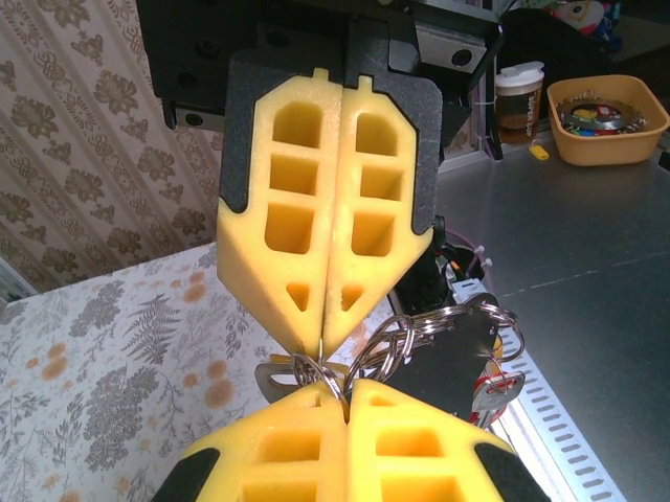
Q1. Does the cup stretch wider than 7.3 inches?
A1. no

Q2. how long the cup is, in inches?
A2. 5.6 inches

